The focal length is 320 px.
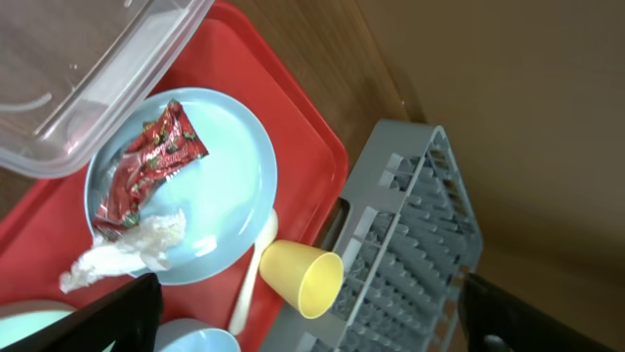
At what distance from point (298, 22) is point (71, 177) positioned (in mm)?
287

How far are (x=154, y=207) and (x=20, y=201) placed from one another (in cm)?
9.3

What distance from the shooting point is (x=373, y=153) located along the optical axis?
19.74 inches

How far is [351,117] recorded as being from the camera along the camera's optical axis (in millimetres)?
483

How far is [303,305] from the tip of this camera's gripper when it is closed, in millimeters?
286

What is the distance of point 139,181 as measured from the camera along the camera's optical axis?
25.9cm

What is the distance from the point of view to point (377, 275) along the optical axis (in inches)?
23.22

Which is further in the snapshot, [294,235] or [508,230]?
[508,230]

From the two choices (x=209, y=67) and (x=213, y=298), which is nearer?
(x=209, y=67)

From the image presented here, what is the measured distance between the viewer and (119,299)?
0.247 ft

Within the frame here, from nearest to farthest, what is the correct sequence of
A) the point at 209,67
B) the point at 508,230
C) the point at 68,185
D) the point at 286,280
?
the point at 68,185 → the point at 209,67 → the point at 286,280 → the point at 508,230

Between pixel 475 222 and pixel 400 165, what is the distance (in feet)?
1.209

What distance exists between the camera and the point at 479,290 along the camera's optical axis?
0.085 m

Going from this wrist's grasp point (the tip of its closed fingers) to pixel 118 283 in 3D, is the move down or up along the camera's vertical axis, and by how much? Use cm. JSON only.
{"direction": "down", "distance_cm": 6.0}

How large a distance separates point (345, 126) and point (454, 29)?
0.636 ft

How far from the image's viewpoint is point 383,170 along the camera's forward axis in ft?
1.560

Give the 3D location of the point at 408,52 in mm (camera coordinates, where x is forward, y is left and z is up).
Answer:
(485, -148, 192)

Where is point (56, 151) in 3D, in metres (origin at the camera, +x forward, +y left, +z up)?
(0.163, 0.133, 0.013)

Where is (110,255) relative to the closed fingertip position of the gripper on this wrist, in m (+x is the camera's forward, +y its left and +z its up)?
(0.145, 0.154, -0.027)

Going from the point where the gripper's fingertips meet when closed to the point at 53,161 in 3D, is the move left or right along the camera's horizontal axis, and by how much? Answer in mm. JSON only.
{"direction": "left", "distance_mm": 130}

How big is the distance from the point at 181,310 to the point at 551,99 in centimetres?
54.5

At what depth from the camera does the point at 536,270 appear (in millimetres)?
895

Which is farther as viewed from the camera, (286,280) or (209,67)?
(286,280)

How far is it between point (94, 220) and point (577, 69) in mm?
543

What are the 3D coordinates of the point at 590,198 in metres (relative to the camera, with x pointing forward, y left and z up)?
(0.576, -0.511, -0.039)

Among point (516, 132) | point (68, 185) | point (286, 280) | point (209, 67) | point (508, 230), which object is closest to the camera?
point (68, 185)

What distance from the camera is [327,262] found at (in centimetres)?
37.0
